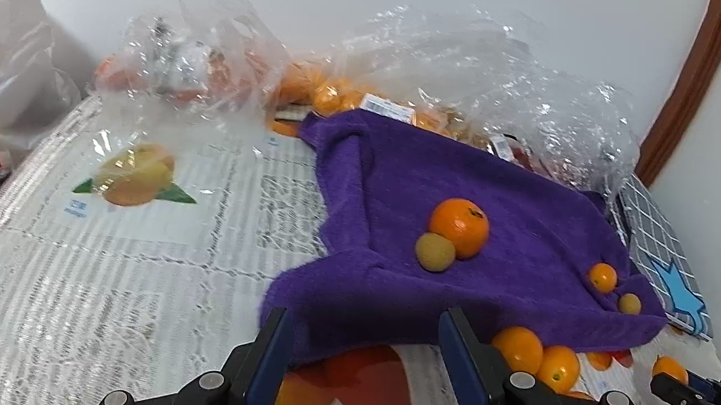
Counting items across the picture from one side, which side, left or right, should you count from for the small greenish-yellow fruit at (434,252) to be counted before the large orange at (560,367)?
left

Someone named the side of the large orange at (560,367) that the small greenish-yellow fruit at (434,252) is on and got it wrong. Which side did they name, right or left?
right

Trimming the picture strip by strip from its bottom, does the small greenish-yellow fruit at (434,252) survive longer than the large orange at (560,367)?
yes

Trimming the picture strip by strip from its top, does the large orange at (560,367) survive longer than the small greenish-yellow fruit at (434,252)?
yes

